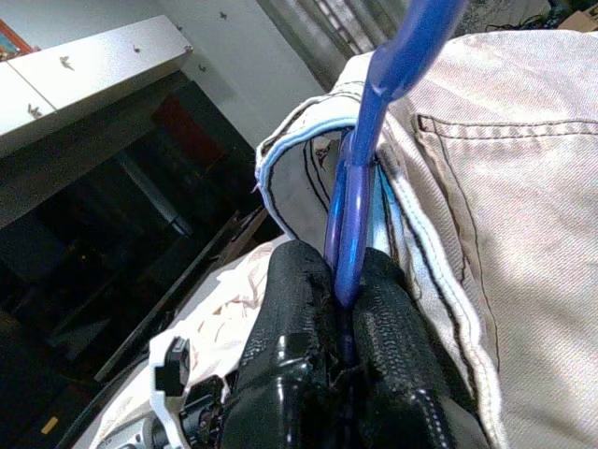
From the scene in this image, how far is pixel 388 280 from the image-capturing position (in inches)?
3.05

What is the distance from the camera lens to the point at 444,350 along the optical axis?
2.89 inches

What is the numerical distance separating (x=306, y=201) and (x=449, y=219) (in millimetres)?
46

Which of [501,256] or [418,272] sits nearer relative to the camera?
[418,272]

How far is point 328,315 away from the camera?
66 millimetres

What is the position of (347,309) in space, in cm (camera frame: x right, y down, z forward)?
(1.0, 1.7, 7.3)

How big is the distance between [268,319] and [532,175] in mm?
124

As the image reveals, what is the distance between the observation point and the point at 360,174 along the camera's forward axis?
0.08 m

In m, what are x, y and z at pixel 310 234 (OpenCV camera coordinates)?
(0.004, 0.004, 0.128)

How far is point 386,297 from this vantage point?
0.07 metres

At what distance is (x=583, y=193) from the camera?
0.438 ft

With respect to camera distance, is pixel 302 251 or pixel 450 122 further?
pixel 450 122

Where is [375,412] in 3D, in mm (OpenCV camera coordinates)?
(12, 29, 59)

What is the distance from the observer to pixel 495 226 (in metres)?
0.13

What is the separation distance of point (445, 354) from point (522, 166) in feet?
0.33

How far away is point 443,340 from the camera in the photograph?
0.246ft

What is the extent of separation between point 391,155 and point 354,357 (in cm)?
4.8

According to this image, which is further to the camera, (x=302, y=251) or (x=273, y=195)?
(x=273, y=195)

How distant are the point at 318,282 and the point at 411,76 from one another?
40 mm

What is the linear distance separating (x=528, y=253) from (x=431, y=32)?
10.3cm

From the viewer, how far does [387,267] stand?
83mm
